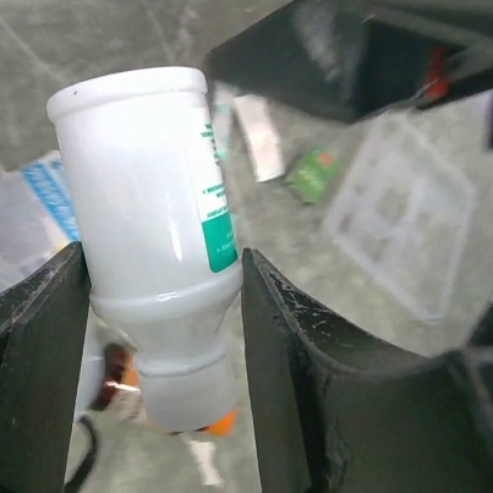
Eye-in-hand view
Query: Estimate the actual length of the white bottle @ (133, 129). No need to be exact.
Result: 98 millimeters.
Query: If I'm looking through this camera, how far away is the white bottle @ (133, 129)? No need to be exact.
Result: 120 millimeters.
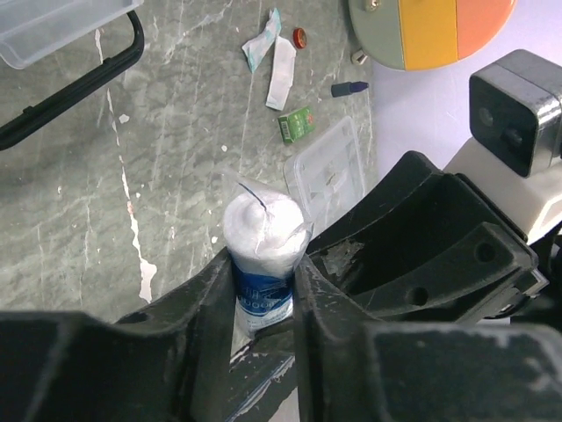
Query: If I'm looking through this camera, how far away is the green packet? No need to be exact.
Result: 435 millimeters.
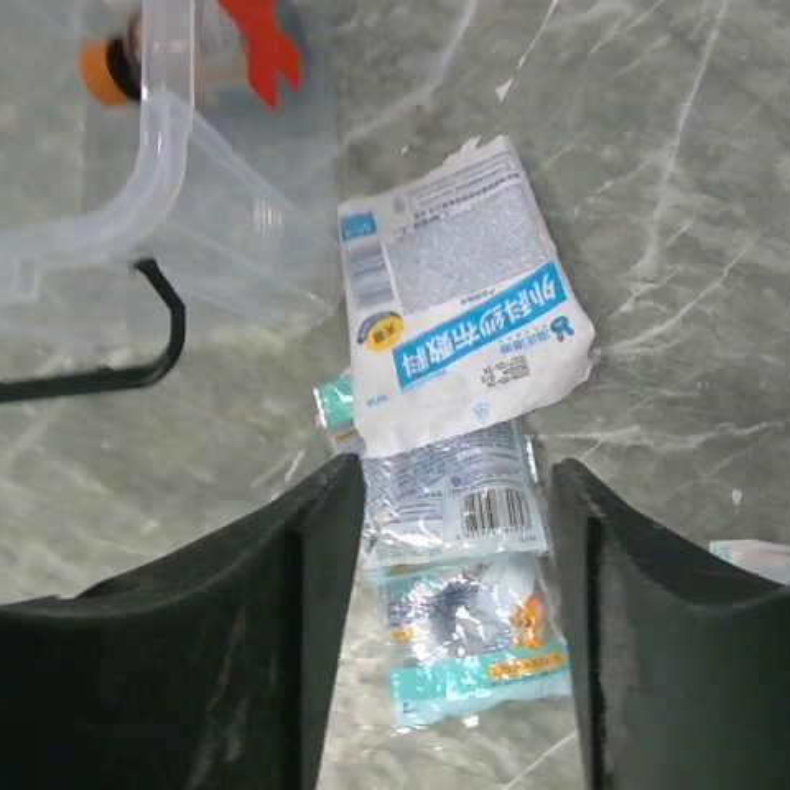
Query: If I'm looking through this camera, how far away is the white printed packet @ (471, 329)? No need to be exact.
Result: 246 millimeters.
